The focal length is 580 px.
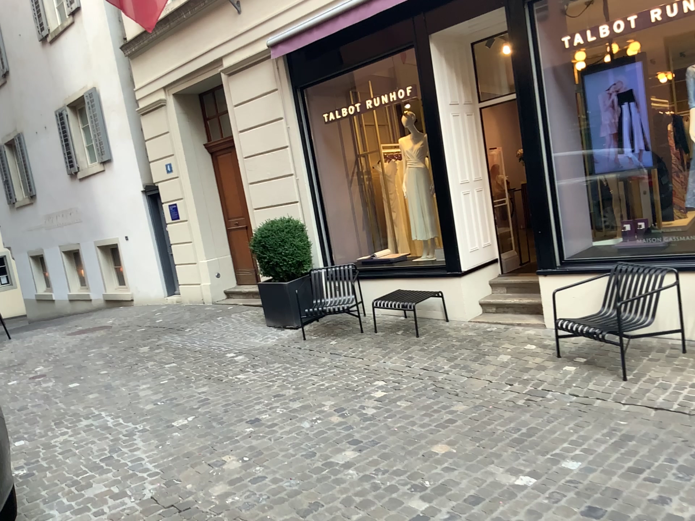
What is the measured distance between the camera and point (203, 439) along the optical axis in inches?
162

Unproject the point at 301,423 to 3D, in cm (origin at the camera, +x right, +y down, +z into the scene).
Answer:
(-29, 119, 423)

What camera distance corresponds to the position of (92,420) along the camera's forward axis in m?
4.79

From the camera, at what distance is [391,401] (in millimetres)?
4504

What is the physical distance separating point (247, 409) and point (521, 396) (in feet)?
7.05

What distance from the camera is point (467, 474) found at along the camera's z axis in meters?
3.20

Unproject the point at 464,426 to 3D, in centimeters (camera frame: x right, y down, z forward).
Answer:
(83, 112, 389)

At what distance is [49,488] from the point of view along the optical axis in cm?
352

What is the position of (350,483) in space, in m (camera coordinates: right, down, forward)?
(0.05, 1.25, 3.23)

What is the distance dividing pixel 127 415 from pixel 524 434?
3.20 meters

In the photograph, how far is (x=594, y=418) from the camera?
3.83 meters

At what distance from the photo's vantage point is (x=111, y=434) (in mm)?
4402

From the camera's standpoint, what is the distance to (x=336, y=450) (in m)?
3.69

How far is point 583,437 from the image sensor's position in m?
3.56
